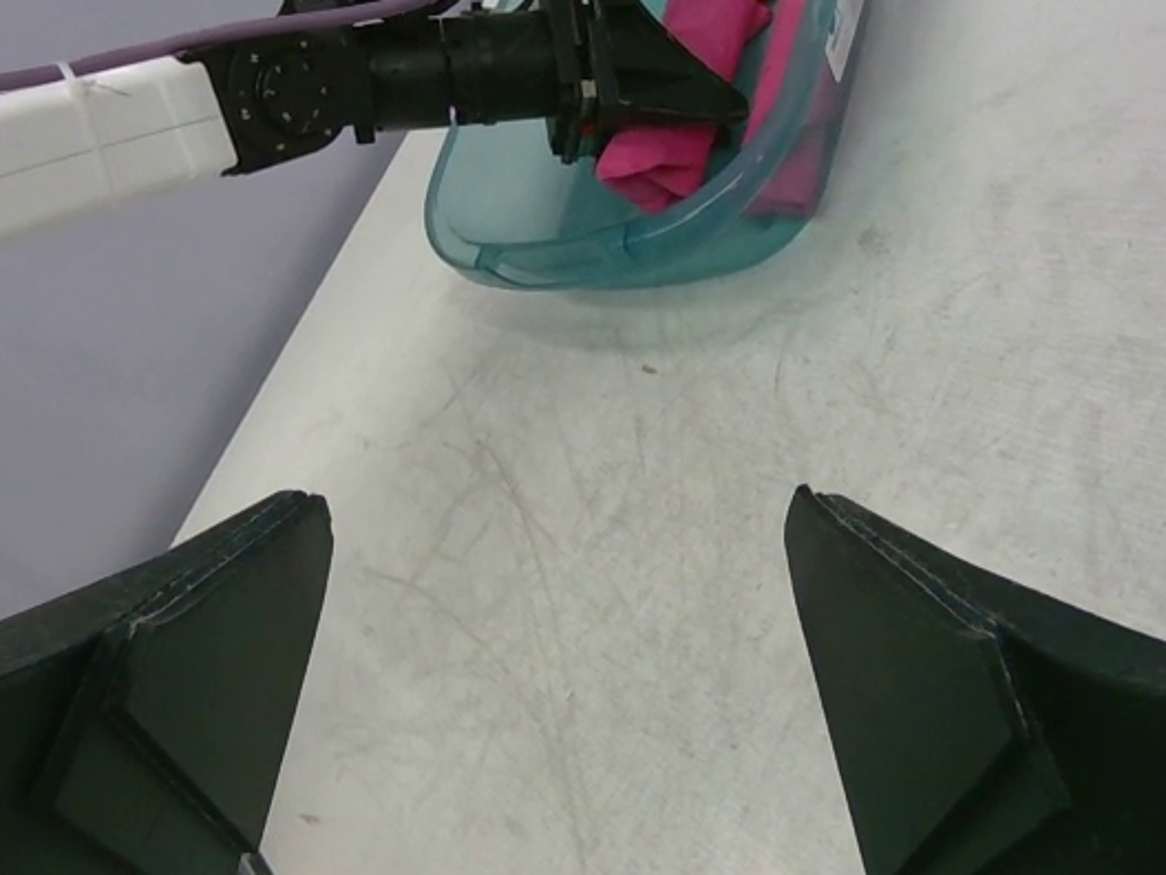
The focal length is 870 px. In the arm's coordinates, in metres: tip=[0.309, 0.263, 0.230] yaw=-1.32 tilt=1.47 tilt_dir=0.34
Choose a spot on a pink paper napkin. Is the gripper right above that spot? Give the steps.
Pink paper napkin: at (654, 164)
Going straight down, the gripper lands at: (970, 721)
Offset right in the image ≈ -0.073 m
Offset up in the image ≈ 0.275 m
Image right, in the arm's axes = (cos(yaw), sin(yaw)) = (cos(-1.32), sin(-1.32)) = (0.248, -0.969)
Image up, in the arm's axes = (-sin(yaw), cos(yaw)) = (0.969, 0.248)
Move = offset right × image right + offset up × image up = -0.073 × (0.248, -0.969) + 0.275 × (0.969, 0.248) = (0.248, 0.139) m
Goal = tip + move = (0.309, 0.263) + (0.248, 0.139) = (0.557, 0.402) m
Length of the move = √(0.248² + 0.139²) = 0.284 m
Lined up (within 0.02 m)? 0.284 ≥ 0.02, so no
